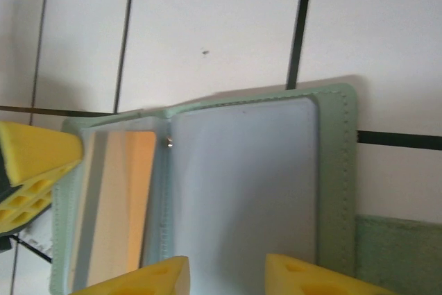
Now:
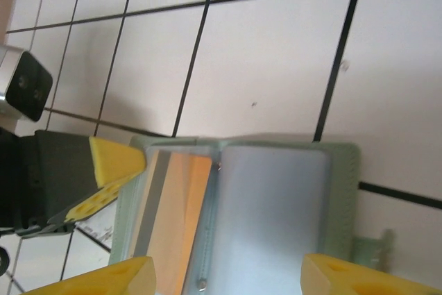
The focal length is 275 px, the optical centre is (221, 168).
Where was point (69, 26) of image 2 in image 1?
out of view
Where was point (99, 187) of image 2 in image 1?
[15, 186]
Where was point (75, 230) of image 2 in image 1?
[20, 245]
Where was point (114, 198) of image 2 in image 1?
[51, 199]
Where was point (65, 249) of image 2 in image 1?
[10, 270]
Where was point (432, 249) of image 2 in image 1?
out of view
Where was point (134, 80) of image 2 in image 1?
[66, 52]
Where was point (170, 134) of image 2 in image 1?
[111, 111]
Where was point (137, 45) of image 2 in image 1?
[64, 9]
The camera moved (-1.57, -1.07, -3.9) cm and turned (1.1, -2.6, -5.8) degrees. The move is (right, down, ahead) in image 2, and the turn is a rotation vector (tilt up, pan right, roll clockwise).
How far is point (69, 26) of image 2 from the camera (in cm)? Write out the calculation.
Match in image 1: out of view, so can't triangulate
Depth by eye ≈ 30.7 cm
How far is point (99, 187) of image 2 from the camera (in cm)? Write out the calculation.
Match in image 1: (15, 186)
Lens distortion: small
With the camera's turn undone = (15, 186) rotated by (-1.1, 2.6, 5.8) degrees = (33, 171)
Parallax in x = 33 - 99 = -66 px
Pixels from centre = 33 - 221 = -188 px
Depth = (focal length · move right - pixels from centre · move ahead) / parallax = (275 · (-1.57) - (-188) · (-3.9)) / (-66) = (-431.75 - 733.2) / (-66) = -1164.95 / (-66) = 17.7 cm
